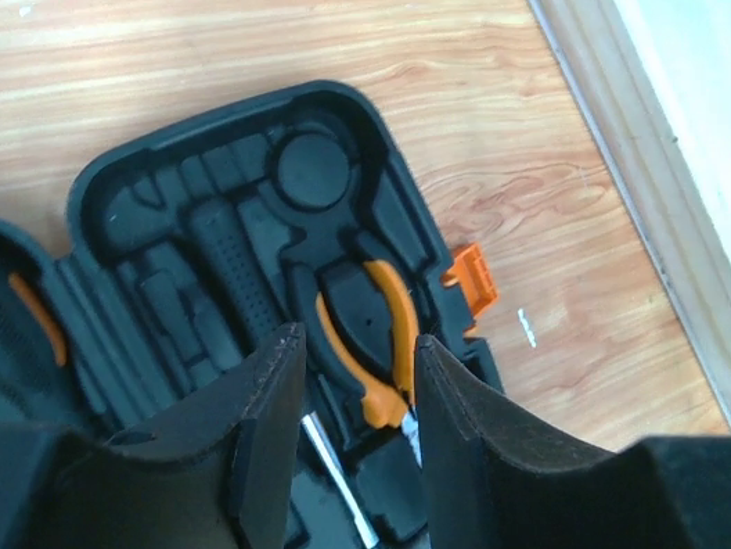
[request] Depth of point (719, 139) from the viewer? Give it in inches.
[reply] about 15.3 inches
[request] Based on this photo, what's the distance between point (386, 405) and point (557, 356)? Give it in inches.
[reply] about 5.3 inches
[request] Tell me how much more distant point (557, 356) is than point (339, 480). Give it in inches.
[reply] about 3.3 inches
[request] Camera distance of point (212, 201)? Give it in inches.
[reply] about 9.2 inches
[request] Let me know the depth of point (388, 22). Give it in inches.
[reply] about 11.3 inches
[request] Please give distance of point (388, 22) from point (212, 201). Give it in inches.
[reply] about 5.5 inches
[request] Compute the depth of point (386, 405) in camera coordinates. Give it in inches.
[reply] about 10.2 inches
